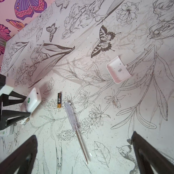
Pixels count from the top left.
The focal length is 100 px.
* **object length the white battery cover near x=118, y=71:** 56 mm.
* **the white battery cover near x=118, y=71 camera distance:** 227 mm.
